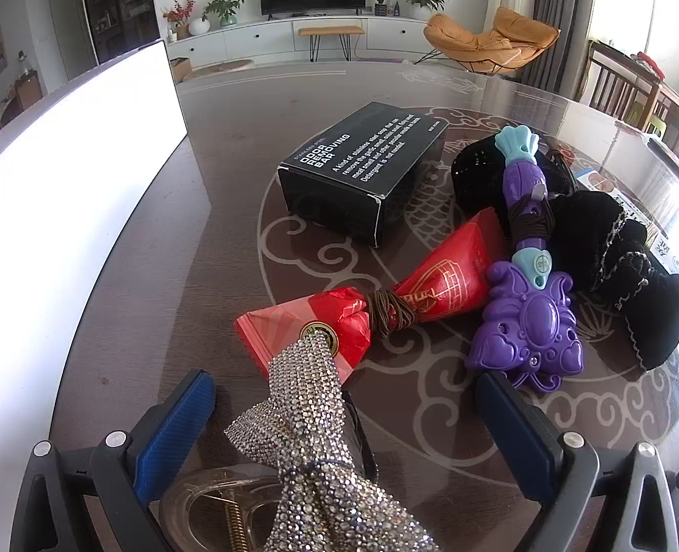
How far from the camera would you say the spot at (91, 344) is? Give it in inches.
4.8 inches

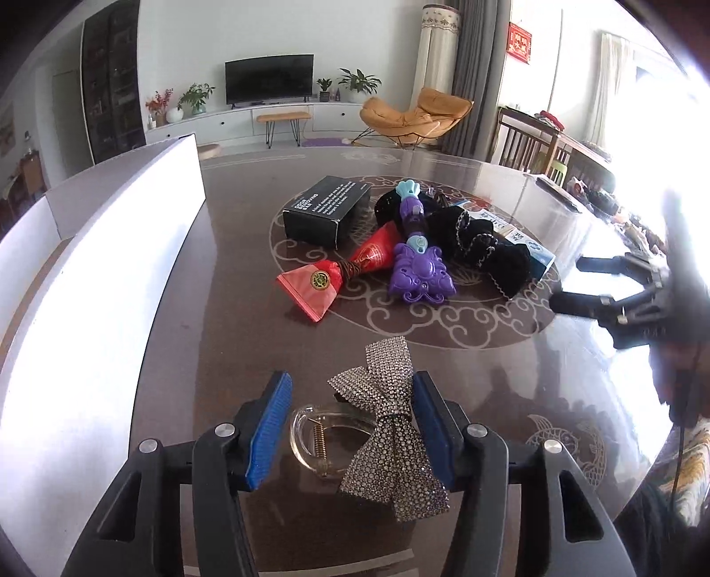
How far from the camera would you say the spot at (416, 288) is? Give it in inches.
8.6 inches

